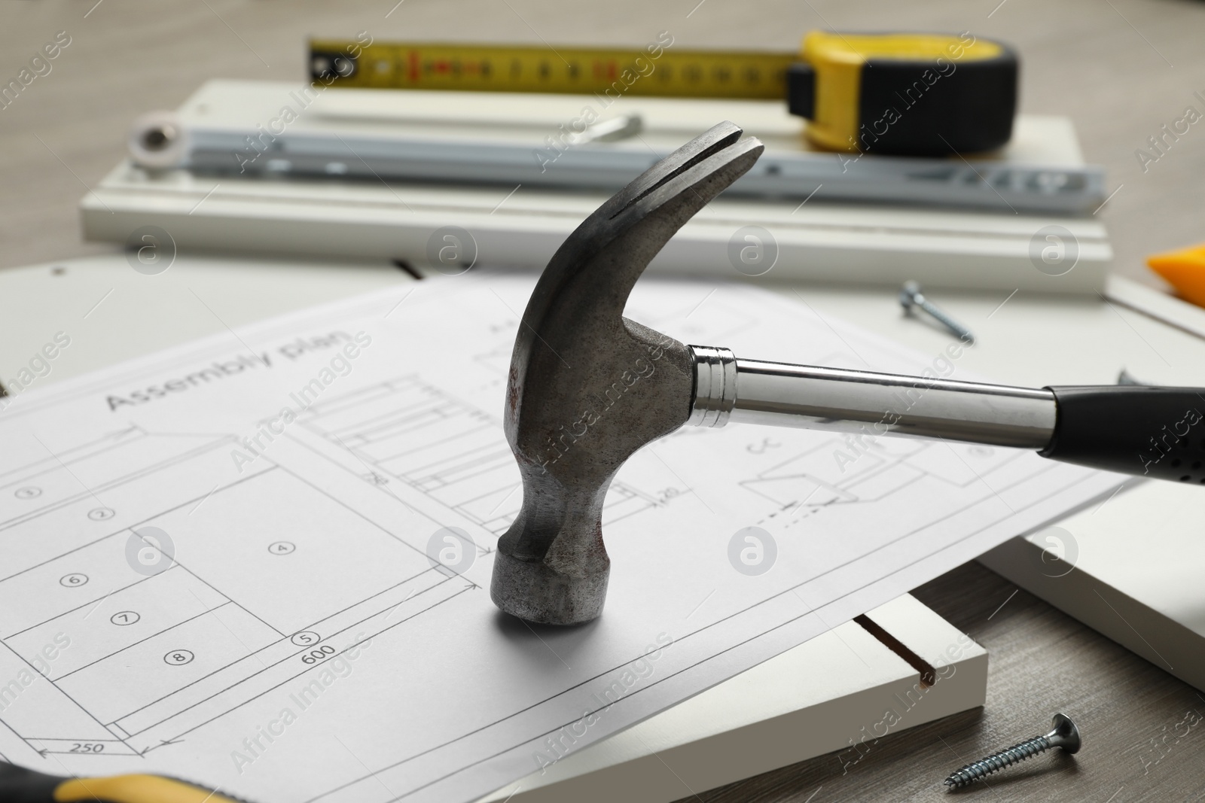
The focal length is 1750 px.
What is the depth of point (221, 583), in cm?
39.2
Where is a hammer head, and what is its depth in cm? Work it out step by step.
Position in the image: (596, 379)
Edge pixels: (523, 618), (715, 126)
Size in pixels = sqrt((715 - 523)**2 + (618 - 126)**2) = 528 px
Real size ~ 10.8 cm
Distance = focal length * real size / size in pixels = 1750 * 10.8 / 528 = 35.8 cm
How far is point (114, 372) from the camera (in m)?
0.484
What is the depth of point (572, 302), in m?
0.352
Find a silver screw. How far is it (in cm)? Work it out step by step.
Position in the image: (1020, 752)
Edge pixels: (946, 783), (1078, 728)
Size in pixels = sqrt((1078 - 946)**2 + (783 - 728)**2) = 143 px
Real size ~ 2.9 cm
Distance = focal length * real size / size in pixels = 1750 * 2.9 / 143 = 35.5 cm
